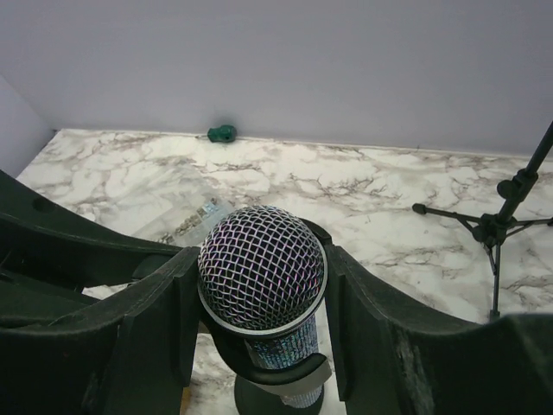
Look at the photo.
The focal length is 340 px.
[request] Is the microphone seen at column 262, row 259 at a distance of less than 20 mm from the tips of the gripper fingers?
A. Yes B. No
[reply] B
